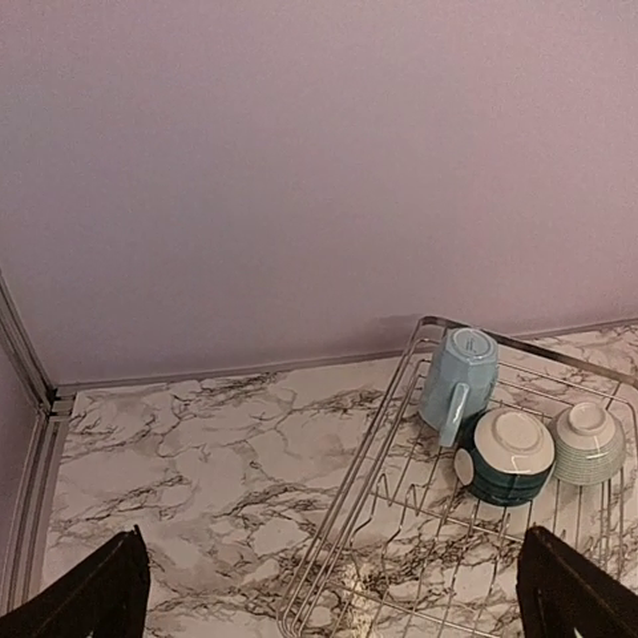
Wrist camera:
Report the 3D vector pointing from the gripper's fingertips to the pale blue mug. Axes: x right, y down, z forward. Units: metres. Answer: (0.137, 0.001, 0.363)
